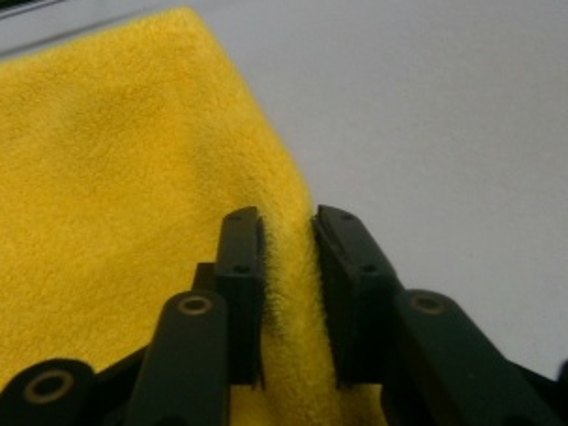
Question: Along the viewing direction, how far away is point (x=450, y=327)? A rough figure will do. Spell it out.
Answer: seven centimetres

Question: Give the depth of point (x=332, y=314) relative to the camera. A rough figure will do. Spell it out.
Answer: nine centimetres

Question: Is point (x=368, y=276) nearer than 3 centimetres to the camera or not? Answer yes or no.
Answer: no

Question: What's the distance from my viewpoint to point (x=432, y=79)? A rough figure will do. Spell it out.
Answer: twenty centimetres

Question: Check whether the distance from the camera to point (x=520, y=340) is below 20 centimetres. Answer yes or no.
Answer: yes

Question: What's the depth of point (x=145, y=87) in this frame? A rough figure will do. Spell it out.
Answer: thirteen centimetres

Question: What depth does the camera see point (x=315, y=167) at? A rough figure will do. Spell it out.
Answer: sixteen centimetres

